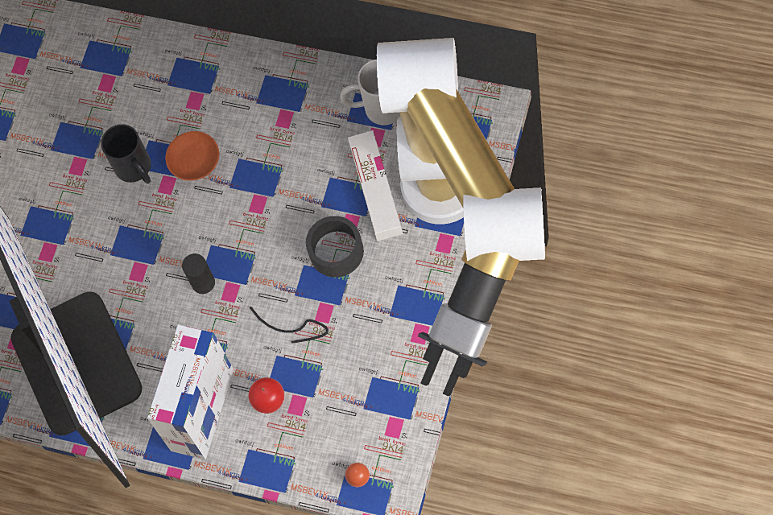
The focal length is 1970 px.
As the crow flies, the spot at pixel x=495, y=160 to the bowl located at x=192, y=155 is seventy-seven centimetres.
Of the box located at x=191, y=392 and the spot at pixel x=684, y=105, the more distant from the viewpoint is the spot at pixel x=684, y=105.
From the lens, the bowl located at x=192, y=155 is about three hundred forty-seven centimetres away.
